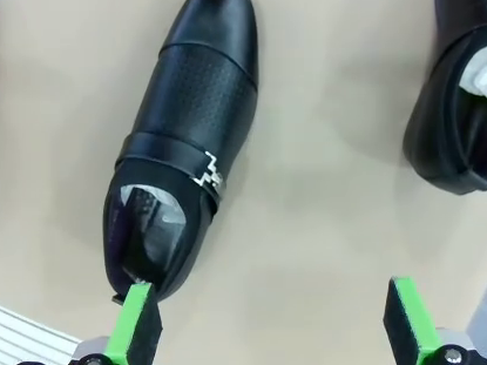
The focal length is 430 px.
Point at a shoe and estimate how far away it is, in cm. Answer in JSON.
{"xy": [184, 137], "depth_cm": 29.7}
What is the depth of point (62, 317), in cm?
41.4
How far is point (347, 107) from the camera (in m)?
0.364
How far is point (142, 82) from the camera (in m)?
0.362
